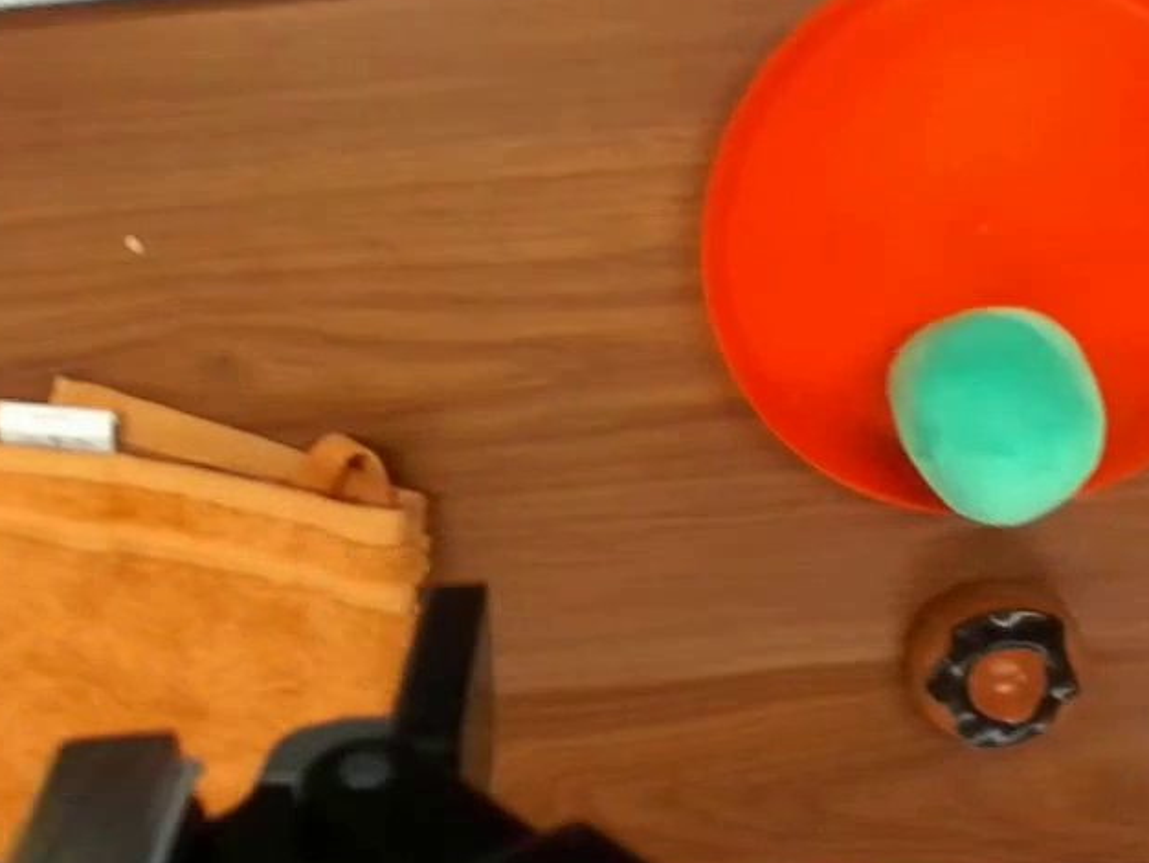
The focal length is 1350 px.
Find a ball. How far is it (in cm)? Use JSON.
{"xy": [995, 414], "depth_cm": 40.2}
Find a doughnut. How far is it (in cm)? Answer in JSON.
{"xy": [973, 674], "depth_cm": 47.7}
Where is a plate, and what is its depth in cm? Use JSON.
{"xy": [1008, 120], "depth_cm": 43.0}
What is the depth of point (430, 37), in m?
0.431
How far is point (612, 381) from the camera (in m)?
0.468
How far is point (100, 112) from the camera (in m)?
0.444
